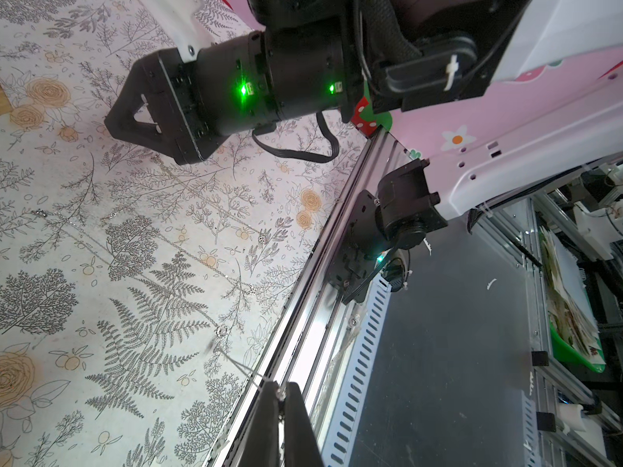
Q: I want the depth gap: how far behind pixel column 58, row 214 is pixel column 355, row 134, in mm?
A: 308 millimetres
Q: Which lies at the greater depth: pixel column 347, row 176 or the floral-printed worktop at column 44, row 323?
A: Pixel column 347, row 176
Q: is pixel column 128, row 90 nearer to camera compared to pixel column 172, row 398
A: Yes
